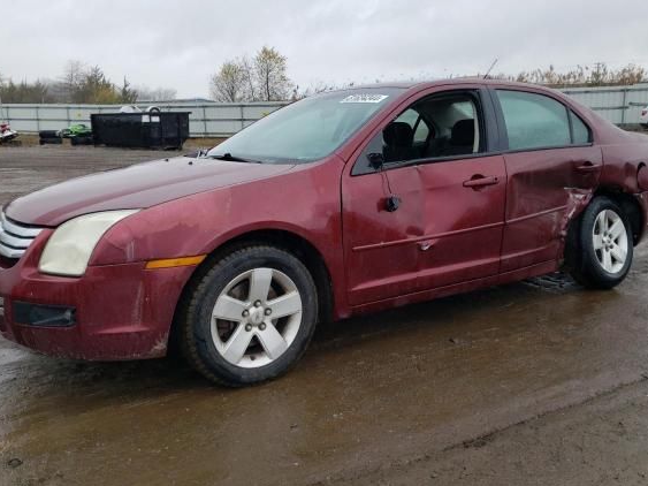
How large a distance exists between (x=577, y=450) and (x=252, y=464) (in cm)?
134

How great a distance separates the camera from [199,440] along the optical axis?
2865 mm

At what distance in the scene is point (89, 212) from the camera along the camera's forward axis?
3.09 metres

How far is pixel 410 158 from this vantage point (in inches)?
156

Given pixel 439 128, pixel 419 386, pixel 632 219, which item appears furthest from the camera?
pixel 632 219

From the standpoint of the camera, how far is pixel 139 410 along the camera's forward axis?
3.15 m

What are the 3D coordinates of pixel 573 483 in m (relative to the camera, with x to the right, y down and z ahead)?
(0.95, 0.91, 2.52)

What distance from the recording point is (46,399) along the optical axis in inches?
129

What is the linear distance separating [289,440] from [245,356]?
0.66 m

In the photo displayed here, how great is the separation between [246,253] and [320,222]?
1.47 feet

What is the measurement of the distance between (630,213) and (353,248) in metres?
2.76

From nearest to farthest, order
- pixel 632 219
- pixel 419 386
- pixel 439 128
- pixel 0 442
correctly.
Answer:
pixel 0 442, pixel 419 386, pixel 439 128, pixel 632 219

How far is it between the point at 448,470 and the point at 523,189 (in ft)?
7.45

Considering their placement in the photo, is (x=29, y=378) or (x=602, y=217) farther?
(x=602, y=217)

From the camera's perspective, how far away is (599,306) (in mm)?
4652

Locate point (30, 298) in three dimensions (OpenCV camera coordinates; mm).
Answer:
(-1348, 256, 3017)

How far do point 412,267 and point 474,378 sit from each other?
0.73 meters

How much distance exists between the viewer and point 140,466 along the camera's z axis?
266 centimetres

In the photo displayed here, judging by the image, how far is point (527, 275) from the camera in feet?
14.8

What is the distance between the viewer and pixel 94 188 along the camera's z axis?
3480mm

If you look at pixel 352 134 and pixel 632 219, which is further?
pixel 632 219

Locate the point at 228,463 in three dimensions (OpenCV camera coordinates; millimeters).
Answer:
(-388, 894, 2678)

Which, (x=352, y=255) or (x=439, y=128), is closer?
(x=352, y=255)
